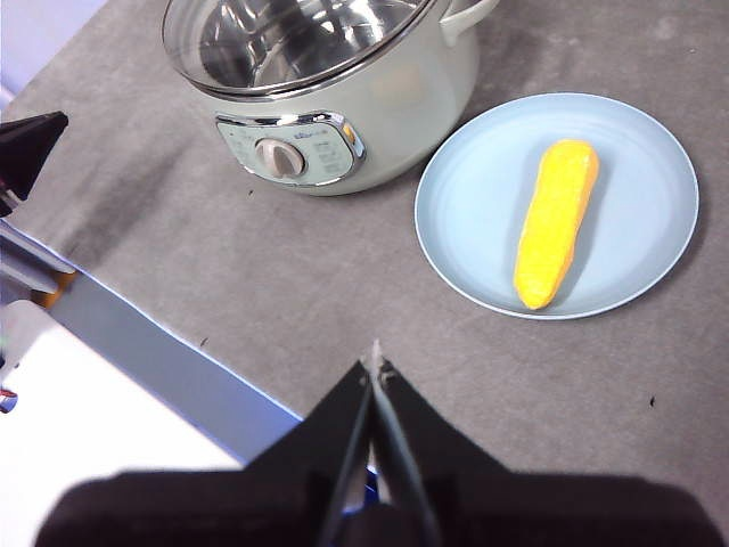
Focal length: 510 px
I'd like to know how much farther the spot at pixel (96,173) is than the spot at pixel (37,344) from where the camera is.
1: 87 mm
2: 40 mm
1
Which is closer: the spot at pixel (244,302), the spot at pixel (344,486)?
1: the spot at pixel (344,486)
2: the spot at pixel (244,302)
1
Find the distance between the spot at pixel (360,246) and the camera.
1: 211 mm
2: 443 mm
2
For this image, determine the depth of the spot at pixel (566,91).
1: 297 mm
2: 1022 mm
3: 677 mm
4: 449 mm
4
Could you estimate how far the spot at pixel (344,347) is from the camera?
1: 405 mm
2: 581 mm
1
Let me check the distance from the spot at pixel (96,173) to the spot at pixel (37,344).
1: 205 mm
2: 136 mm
1
